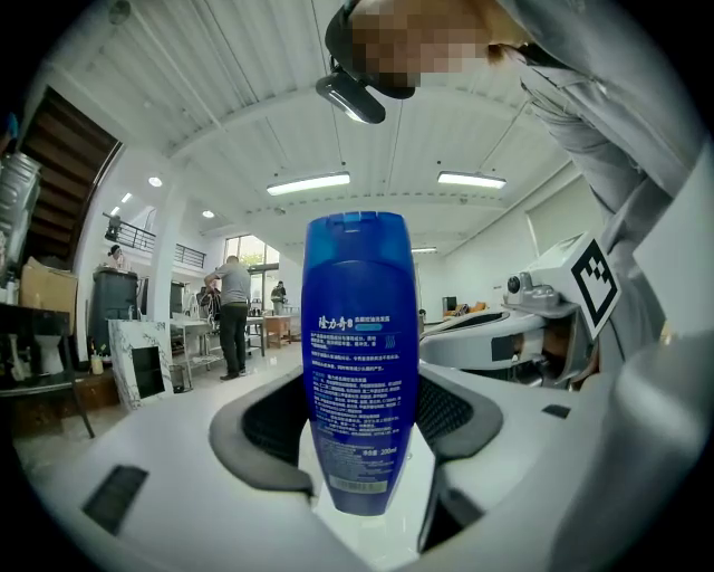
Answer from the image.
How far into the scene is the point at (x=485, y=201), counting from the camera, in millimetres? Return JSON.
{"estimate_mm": 2719}

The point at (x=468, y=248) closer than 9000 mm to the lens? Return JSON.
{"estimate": true}

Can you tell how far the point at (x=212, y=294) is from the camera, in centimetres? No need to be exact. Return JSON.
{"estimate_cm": 172}

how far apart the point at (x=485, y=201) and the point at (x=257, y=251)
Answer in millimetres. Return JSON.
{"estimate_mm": 7287}

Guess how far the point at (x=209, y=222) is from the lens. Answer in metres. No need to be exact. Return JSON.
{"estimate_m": 5.39}

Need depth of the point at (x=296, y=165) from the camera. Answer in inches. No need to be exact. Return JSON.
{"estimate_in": 80}

